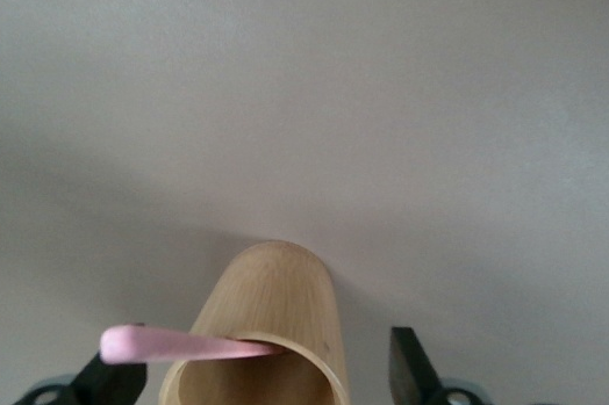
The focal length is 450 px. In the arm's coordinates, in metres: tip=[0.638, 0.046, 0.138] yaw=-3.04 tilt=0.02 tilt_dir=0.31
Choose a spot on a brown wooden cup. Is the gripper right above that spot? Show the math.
Brown wooden cup: pixel (264, 366)
Going straight down, the gripper lands at: (284, 258)
Offset right in the picture ≈ -0.015 m
Offset up in the picture ≈ -0.075 m
Picture right, in the arm's axes = (cos(yaw), sin(yaw)) = (cos(-3.04), sin(-3.04)) = (-0.995, -0.101)
Picture up, in the arm's axes = (-sin(yaw), cos(yaw)) = (0.101, -0.995)
Move = offset right · picture right + offset up · picture up = -0.015 · (-0.995, -0.101) + (-0.075) · (0.101, -0.995) = (0.007, 0.076) m
Target = tip + move = (0.638, 0.046) + (0.007, 0.076) = (0.645, 0.122) m
Distance to move = √(0.007² + 0.076²) = 0.076 m
Lined up (within 0.02 m)? 0.076 ≥ 0.02, so no
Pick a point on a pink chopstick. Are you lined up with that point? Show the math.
Pink chopstick: pixel (185, 344)
Going straight down, the gripper lands at: (284, 258)
Offset right in the picture ≈ -0.021 m
Offset up in the picture ≈ 0.017 m (as if seen from straight overhead; perspective puts the point's pixel below the landing spot)
Picture right, in the arm's axes = (cos(yaw), sin(yaw)) = (cos(-3.04), sin(-3.04)) = (-0.995, -0.101)
Picture up, in the arm's axes = (-sin(yaw), cos(yaw)) = (0.101, -0.995)
Move = offset right · picture right + offset up · picture up = -0.021 · (-0.995, -0.101) + 0.017 · (0.101, -0.995) = (0.023, -0.015) m
Target = tip + move = (0.638, 0.046) + (0.023, -0.015) = (0.661, 0.031) m
Distance to move = √(0.023² + (-0.015)²) = 0.027 m
Lined up (within 0.02 m)? 0.027 ≥ 0.02, so no
